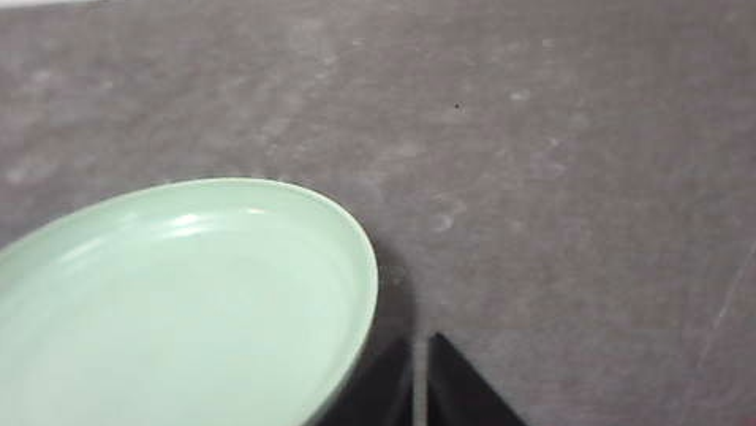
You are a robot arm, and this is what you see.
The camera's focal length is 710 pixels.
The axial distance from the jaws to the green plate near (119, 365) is 15.2 cm.
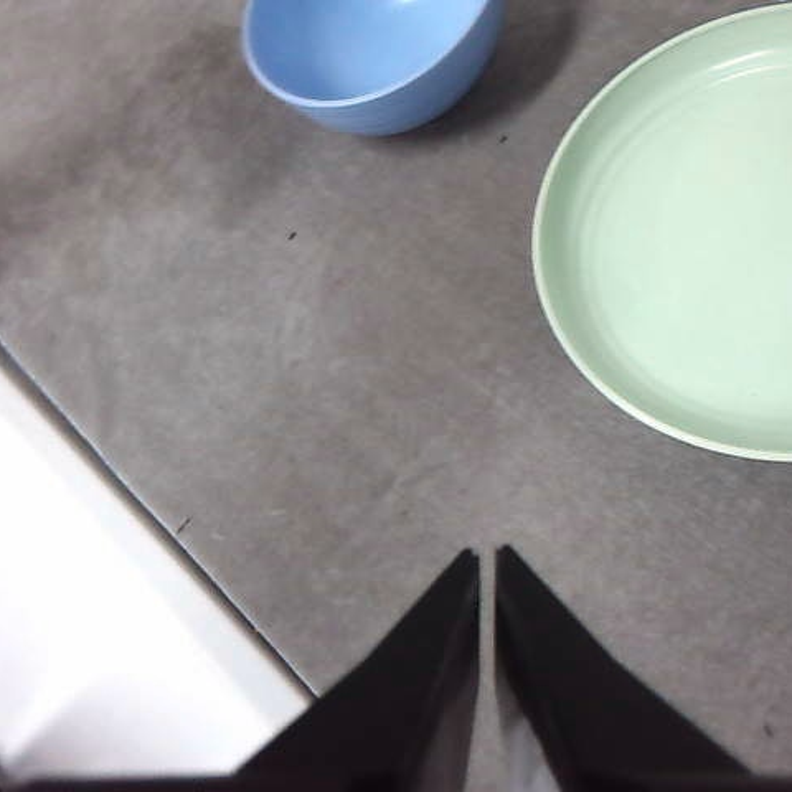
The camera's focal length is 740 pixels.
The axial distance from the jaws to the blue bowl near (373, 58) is 35.0 cm.
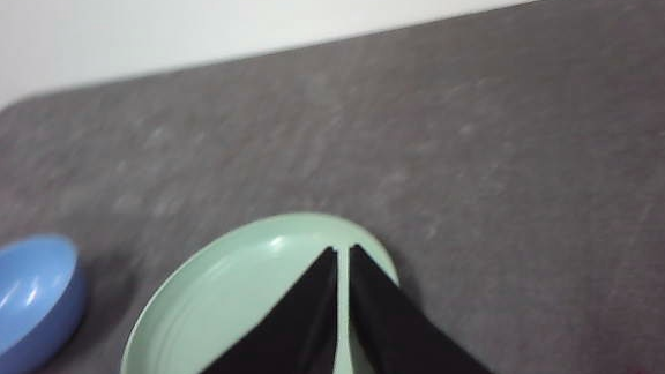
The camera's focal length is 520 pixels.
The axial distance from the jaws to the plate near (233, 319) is 21.8 cm.
